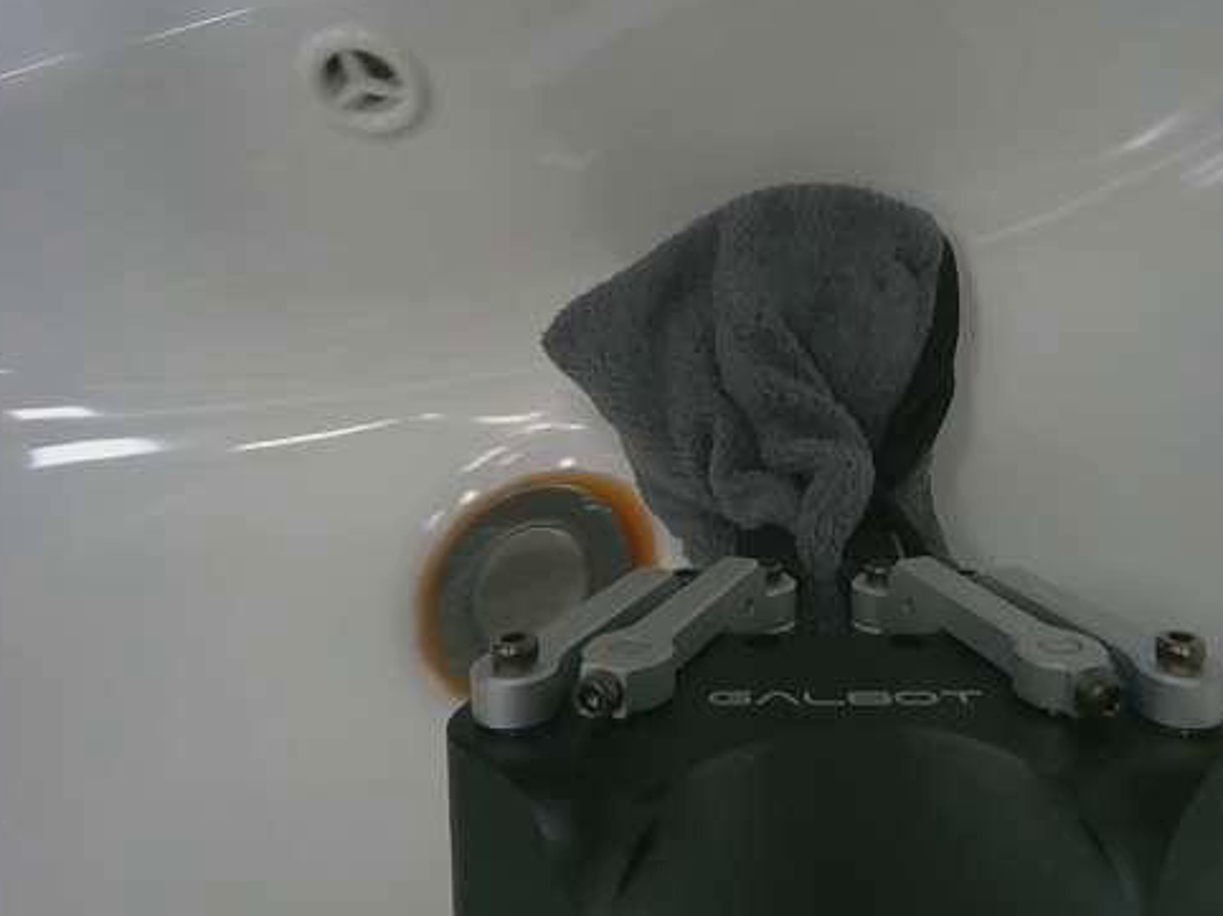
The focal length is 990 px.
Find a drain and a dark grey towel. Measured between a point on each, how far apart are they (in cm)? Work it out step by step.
Drain: at (359, 77), depth ≈ 22.2 cm
Dark grey towel: at (749, 356), depth ≈ 20.5 cm
Gap in the image plane ≈ 10.8 cm
Depth gap = 22.2 − 20.5 = 1.7 cm
Distance = √(gap in the image plane² + depth gap²) = √(10.8² + 1.7²) = 10.9 cm
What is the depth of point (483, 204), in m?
0.246
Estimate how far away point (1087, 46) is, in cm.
19.9
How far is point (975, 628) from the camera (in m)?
0.135
